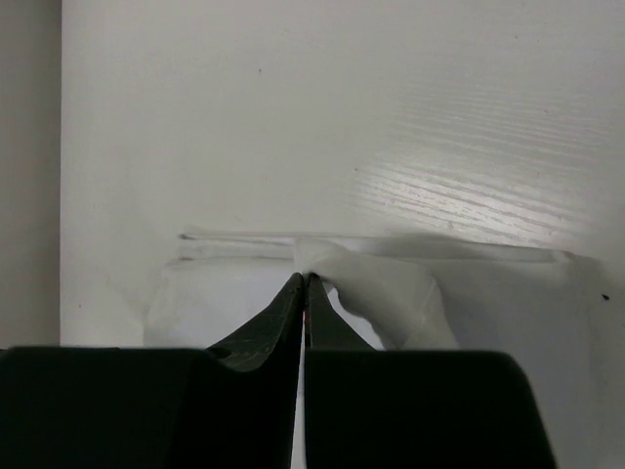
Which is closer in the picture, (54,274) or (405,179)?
(405,179)

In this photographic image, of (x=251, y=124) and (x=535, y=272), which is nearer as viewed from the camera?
(x=535, y=272)

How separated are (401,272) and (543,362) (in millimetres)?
71

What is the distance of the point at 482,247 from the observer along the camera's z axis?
174mm

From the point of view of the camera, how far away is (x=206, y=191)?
0.322 metres

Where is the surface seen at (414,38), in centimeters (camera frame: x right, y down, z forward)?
(4.6, -9.6, 18.9)

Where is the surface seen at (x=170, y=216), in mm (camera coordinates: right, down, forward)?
(-145, -15, 369)

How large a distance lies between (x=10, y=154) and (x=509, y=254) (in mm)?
738

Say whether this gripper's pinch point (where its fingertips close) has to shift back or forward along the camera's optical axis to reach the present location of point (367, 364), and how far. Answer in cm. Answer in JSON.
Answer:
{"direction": "back", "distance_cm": 11.6}

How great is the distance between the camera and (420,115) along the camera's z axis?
190 mm

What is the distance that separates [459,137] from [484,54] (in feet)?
0.120

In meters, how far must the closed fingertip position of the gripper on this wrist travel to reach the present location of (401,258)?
0.070

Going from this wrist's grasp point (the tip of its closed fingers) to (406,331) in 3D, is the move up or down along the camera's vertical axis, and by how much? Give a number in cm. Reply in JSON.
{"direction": "down", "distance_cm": 2.7}

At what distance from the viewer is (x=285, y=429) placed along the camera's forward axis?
62 millimetres

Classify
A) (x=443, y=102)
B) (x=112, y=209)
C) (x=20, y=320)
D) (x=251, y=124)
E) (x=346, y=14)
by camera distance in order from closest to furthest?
(x=443, y=102)
(x=346, y=14)
(x=251, y=124)
(x=112, y=209)
(x=20, y=320)

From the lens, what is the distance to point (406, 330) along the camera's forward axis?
0.583 ft

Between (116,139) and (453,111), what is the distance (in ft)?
1.330

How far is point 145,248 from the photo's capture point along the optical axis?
1.346 ft

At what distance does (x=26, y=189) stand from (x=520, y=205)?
748 millimetres

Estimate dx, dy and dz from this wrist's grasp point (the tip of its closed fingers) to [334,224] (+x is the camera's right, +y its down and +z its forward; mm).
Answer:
(14, -24, 82)

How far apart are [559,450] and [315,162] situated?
0.186 metres

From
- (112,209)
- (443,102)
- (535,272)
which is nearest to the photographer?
(535,272)

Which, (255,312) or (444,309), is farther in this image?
(255,312)

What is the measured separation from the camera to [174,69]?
347 millimetres

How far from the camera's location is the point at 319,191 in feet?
0.780

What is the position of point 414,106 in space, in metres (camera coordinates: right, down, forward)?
(0.047, -0.063, 0.192)

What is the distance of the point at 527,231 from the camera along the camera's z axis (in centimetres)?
16.0
